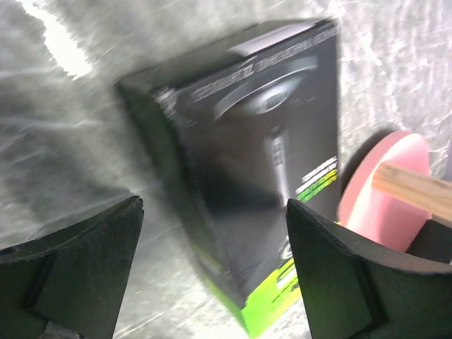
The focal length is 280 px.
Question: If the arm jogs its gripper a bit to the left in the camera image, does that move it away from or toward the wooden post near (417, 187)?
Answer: Away from

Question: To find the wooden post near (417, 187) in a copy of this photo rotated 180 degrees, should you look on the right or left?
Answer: Left

